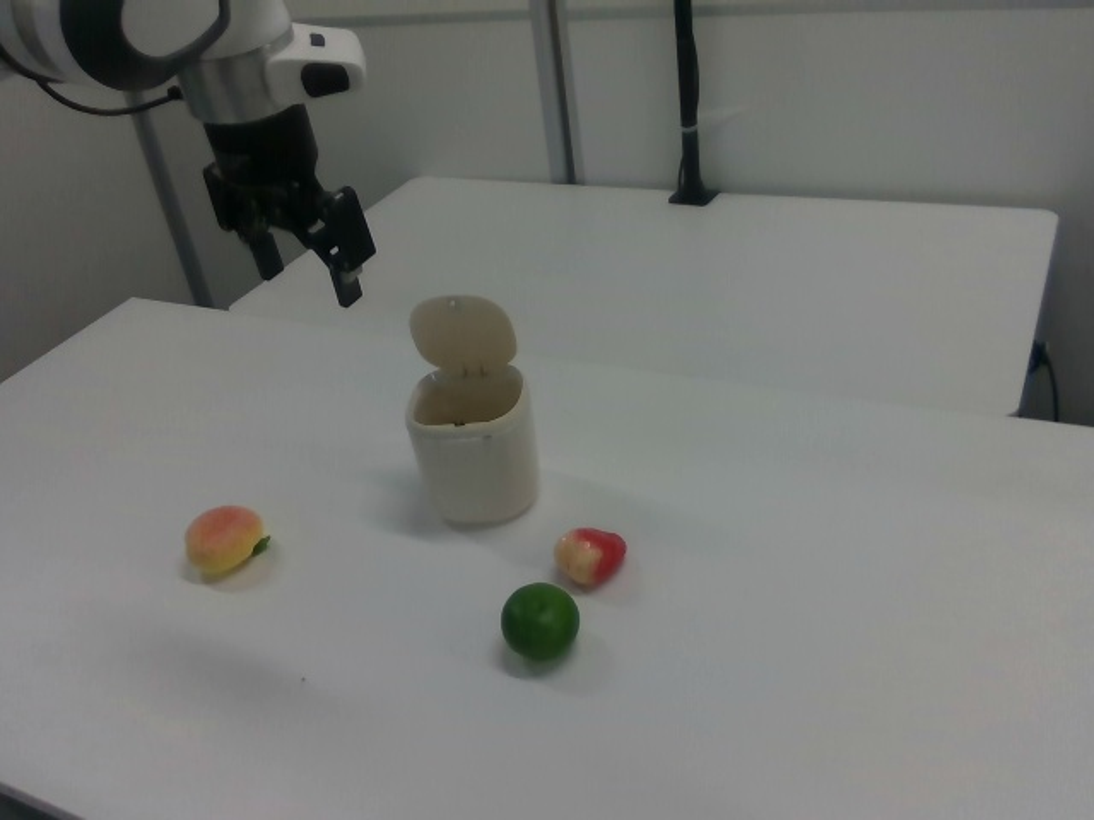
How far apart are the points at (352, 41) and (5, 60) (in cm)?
22.7
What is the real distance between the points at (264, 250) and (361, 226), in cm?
12.3
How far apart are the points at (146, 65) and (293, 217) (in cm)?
18.9
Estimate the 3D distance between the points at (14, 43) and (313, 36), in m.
0.198
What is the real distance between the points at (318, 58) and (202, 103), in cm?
8.6
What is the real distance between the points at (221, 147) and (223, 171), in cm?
2.5
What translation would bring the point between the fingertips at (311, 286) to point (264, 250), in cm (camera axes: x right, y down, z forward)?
-4.0, -3.0, 0.1
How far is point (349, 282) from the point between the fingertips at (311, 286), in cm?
6.1
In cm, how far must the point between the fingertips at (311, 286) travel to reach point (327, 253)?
7.3
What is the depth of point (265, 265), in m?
0.879
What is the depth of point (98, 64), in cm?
60.9
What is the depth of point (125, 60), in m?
0.612
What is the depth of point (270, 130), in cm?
74.0
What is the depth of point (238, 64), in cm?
69.7
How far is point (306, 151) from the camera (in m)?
0.772
